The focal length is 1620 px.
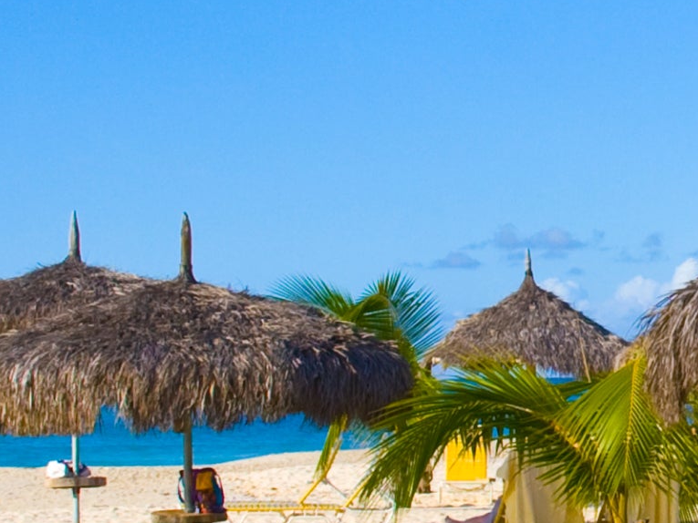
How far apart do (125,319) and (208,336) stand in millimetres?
613

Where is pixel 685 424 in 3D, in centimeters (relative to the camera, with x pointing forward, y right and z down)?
(762, 161, 78)

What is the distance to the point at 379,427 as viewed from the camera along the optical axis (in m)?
10.3

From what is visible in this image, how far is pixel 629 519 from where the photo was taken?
7836 millimetres

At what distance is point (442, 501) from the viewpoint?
19296mm

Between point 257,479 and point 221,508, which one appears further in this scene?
point 257,479

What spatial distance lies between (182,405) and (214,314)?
0.85 meters

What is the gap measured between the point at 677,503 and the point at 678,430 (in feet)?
7.12

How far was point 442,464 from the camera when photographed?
21.8 meters

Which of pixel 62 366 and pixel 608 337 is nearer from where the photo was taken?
pixel 62 366

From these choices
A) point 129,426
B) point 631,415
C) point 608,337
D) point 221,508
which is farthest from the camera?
point 608,337

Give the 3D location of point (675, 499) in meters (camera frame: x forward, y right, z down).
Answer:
(9.47, 1.94, 1.42)

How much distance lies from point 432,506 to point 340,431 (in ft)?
15.0

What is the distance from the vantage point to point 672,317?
6675 millimetres

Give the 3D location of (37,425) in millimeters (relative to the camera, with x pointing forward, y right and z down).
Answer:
(10729, -1973, 1058)

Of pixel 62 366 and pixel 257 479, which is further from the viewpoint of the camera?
pixel 257 479

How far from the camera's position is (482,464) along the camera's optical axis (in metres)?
20.9

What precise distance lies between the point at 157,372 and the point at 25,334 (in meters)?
1.39

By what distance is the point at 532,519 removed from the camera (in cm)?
1050

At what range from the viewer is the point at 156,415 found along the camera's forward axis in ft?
33.9

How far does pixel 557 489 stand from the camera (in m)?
9.77

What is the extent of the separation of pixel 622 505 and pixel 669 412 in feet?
3.67

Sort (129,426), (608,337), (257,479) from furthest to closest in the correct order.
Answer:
(257,479) > (608,337) > (129,426)
